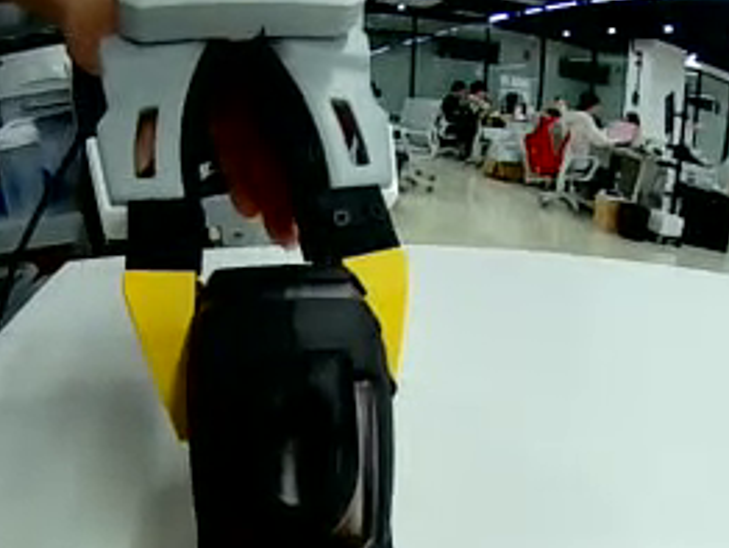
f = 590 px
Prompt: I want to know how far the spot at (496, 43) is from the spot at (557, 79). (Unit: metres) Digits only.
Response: 0.73

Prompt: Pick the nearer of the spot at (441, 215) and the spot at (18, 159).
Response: spot at (18, 159)

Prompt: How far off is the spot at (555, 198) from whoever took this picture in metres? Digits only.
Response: 4.62

